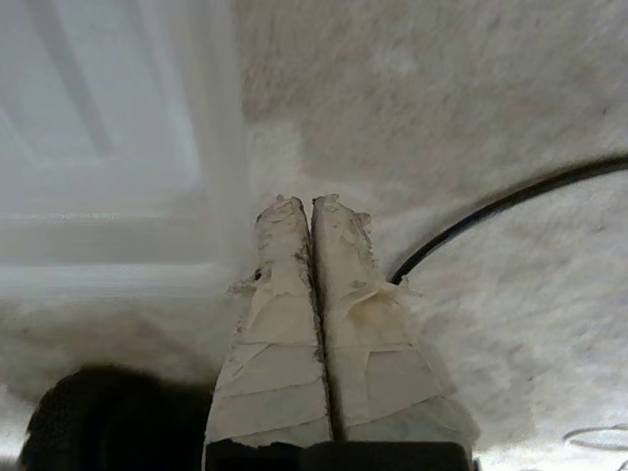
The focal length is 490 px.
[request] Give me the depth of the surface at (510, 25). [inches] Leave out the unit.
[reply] 5.8
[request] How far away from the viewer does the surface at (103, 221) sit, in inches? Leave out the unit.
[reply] 8.8
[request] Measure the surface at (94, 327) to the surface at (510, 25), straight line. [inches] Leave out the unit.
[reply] 11.8
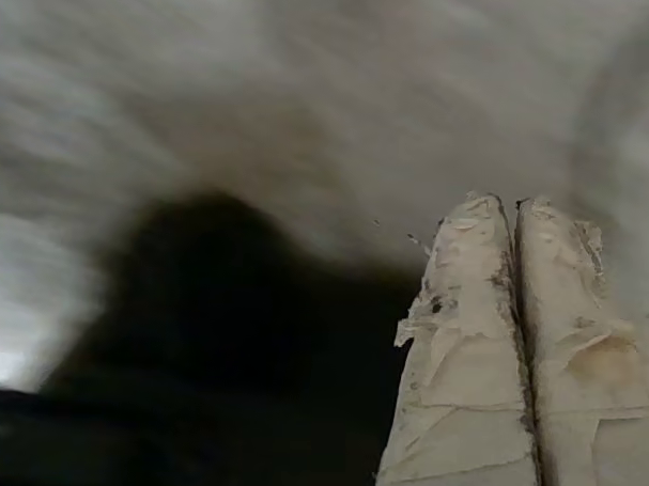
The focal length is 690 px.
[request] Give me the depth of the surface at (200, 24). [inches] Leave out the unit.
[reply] 15.3
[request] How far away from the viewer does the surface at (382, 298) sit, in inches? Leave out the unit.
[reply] 20.2
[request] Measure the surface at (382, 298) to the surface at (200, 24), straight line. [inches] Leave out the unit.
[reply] 9.0
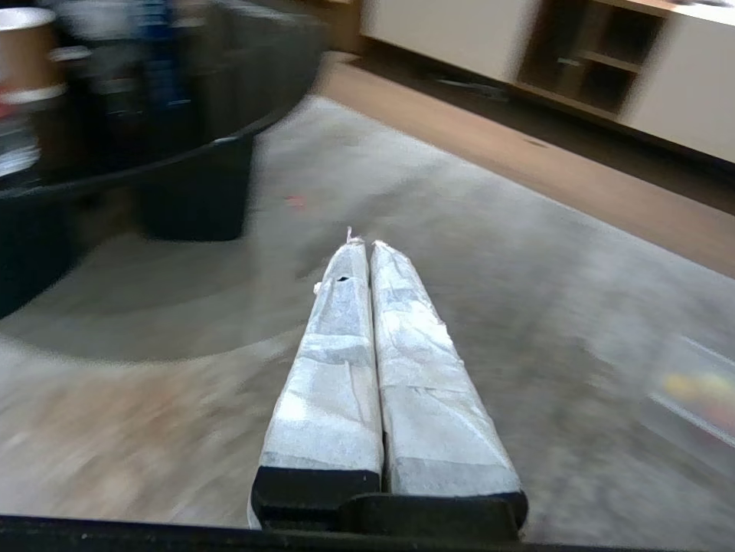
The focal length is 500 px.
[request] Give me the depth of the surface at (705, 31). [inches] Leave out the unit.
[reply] 51.0
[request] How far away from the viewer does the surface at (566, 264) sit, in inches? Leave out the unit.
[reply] 46.2
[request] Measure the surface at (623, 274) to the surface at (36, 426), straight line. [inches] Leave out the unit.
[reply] 47.5
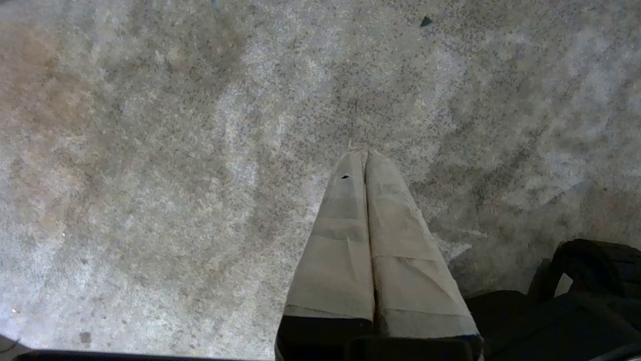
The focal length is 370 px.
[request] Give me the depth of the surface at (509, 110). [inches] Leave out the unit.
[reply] 17.5
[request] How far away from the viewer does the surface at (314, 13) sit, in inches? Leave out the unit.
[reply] 16.8
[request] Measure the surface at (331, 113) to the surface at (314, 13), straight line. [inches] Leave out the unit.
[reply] 4.6
